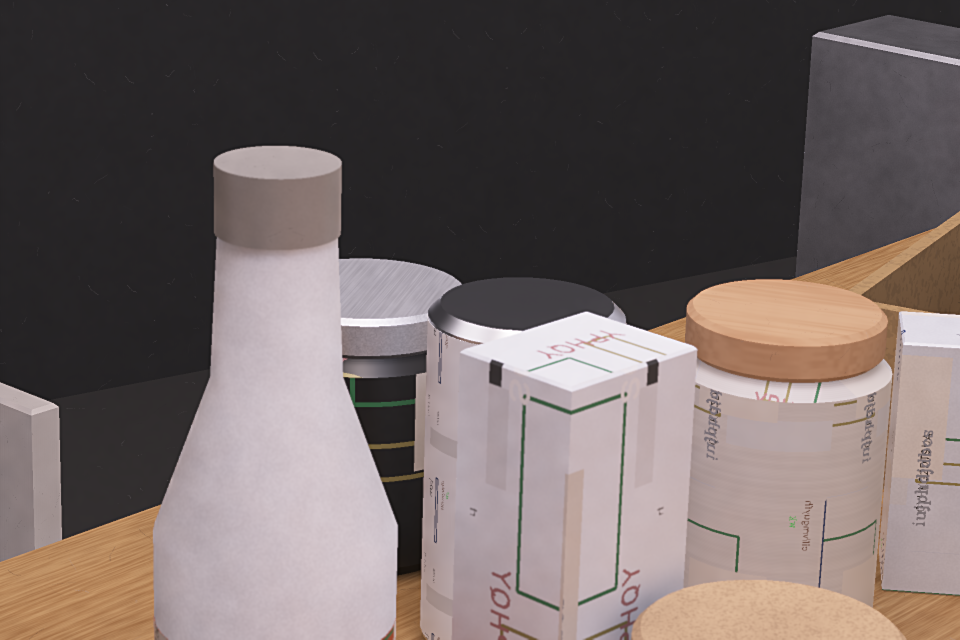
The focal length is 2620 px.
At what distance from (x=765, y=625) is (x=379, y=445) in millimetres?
316

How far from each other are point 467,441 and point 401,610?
0.975 ft

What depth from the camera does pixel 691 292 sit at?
3772 millimetres

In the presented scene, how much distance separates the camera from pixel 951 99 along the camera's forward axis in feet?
7.212

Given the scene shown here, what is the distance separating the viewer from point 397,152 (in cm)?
347.8

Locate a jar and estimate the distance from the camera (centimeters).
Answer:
[787, 435], 83.6 centimeters

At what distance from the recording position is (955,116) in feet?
7.215

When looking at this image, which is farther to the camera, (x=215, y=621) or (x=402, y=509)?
(x=402, y=509)

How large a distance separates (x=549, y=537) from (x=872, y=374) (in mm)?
250

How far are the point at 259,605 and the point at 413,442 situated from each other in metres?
0.318

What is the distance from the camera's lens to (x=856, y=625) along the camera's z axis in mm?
635

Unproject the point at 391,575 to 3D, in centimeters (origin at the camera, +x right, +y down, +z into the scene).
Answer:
(-2.2, 6.2, 64.0)

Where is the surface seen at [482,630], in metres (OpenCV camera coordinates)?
(0.001, 0.077, 0.651)

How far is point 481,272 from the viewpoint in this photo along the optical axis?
361.7 centimetres

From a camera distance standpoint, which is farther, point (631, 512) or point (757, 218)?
point (757, 218)

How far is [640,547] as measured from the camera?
646mm

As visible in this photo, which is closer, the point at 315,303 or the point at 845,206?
the point at 315,303

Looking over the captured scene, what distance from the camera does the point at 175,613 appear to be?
2.069 ft
